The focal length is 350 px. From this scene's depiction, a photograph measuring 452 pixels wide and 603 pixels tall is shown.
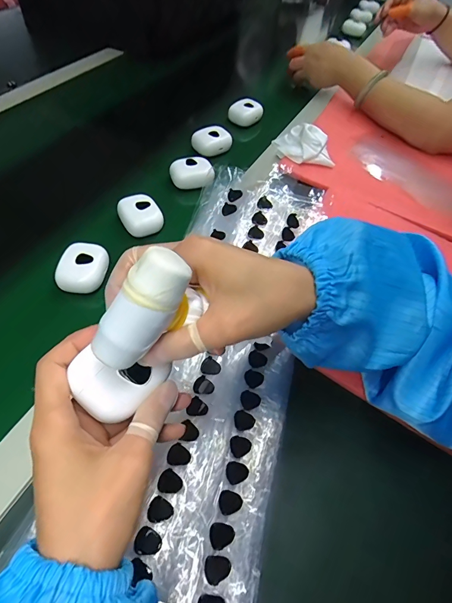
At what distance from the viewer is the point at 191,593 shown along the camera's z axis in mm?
229

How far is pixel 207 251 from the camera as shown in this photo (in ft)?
0.604

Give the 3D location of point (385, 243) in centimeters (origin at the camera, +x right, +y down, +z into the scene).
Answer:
(10.4, -3.8, 22.9)

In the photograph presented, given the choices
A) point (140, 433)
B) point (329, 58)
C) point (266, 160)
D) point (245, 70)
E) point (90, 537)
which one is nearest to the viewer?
point (90, 537)

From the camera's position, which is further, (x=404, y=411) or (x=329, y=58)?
(x=329, y=58)

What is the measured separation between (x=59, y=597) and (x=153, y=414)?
8.2 cm

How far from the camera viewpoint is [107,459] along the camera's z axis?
6.85 inches

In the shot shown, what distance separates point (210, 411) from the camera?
294mm

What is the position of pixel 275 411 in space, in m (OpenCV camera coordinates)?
(0.043, 0.096, 0.306)

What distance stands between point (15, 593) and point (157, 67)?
3.048ft

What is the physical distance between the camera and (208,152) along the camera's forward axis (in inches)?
21.04

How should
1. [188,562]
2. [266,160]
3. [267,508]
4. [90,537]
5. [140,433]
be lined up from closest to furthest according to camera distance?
[90,537]
[140,433]
[188,562]
[267,508]
[266,160]

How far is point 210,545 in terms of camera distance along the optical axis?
24.4cm

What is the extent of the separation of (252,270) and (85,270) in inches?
9.46

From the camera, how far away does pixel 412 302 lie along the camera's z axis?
243 millimetres

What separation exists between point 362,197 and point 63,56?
0.774 metres

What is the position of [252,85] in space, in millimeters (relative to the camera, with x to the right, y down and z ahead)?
(99, -810, 1323)

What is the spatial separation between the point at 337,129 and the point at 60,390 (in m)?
0.594

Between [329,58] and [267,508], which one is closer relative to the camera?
[267,508]

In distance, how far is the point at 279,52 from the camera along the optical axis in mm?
1112

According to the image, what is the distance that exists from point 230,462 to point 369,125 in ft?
1.878

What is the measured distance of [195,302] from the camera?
0.624ft

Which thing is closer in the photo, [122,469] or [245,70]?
[122,469]
